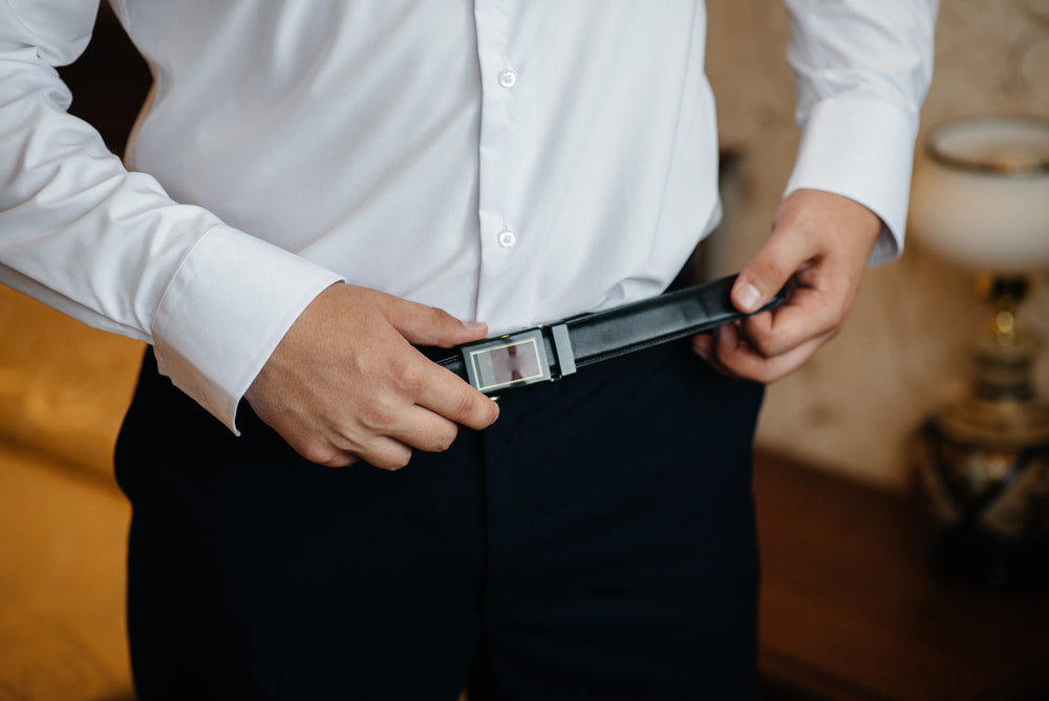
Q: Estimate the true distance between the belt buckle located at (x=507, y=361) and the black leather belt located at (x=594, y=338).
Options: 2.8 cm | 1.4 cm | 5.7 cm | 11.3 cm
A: 5.7 cm
